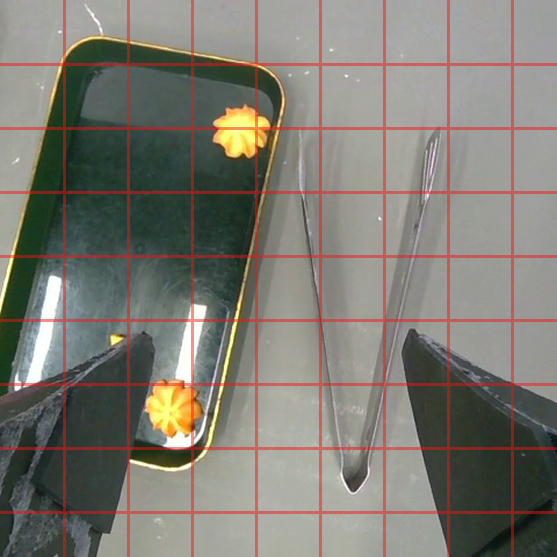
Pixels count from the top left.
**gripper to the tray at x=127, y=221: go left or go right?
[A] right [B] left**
B

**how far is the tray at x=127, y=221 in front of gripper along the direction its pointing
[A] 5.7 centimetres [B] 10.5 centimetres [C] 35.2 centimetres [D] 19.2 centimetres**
D

